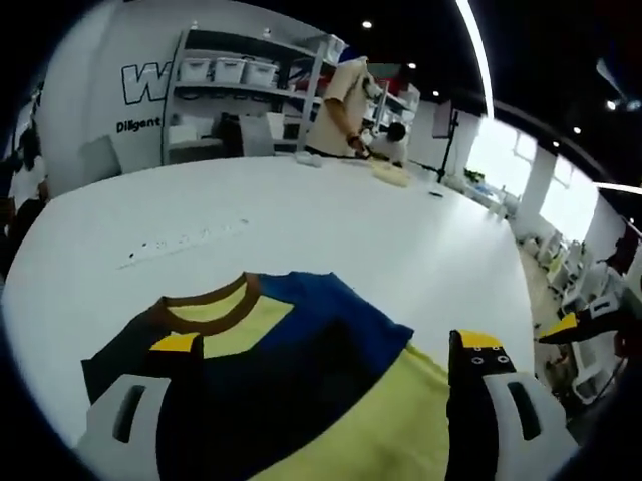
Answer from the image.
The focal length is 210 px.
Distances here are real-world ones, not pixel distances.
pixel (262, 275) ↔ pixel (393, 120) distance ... 4.04m
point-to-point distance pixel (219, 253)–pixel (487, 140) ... 5.99m
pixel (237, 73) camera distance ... 1.33m
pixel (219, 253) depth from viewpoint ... 0.30m
